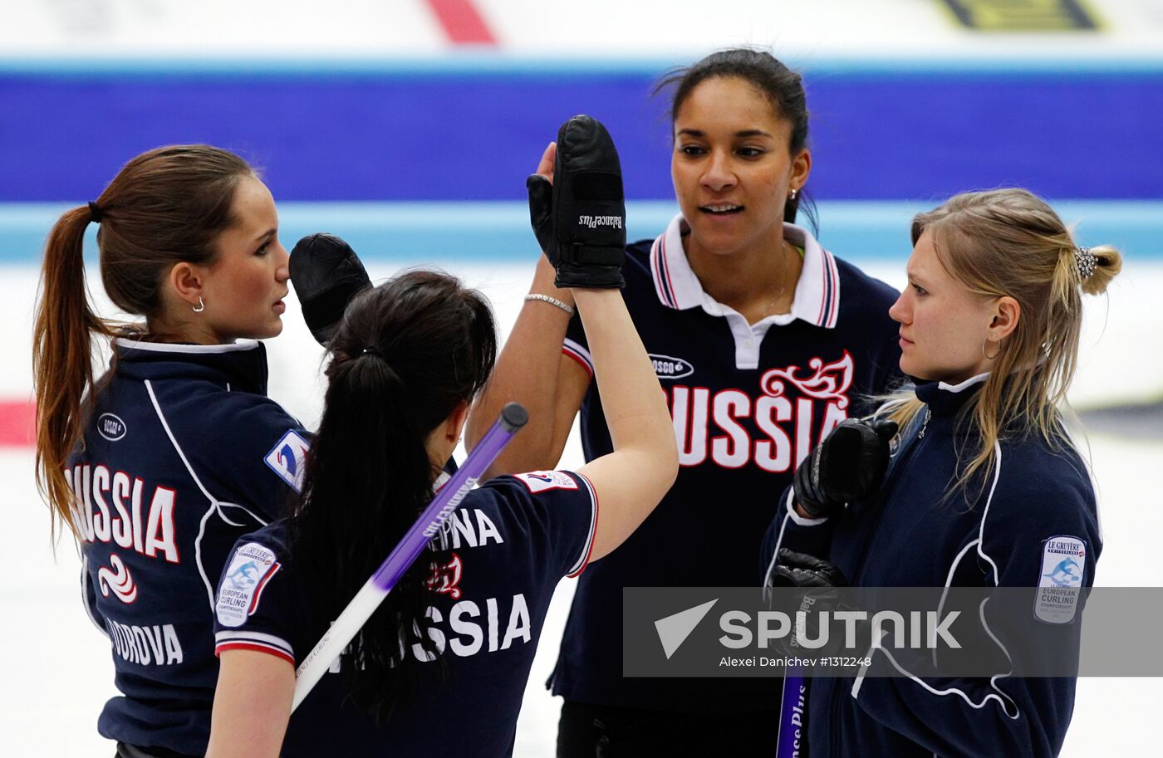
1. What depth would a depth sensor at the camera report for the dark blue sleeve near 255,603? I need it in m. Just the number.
2.30
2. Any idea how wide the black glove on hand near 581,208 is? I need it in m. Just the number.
0.12
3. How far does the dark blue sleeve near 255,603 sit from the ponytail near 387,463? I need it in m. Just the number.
0.22
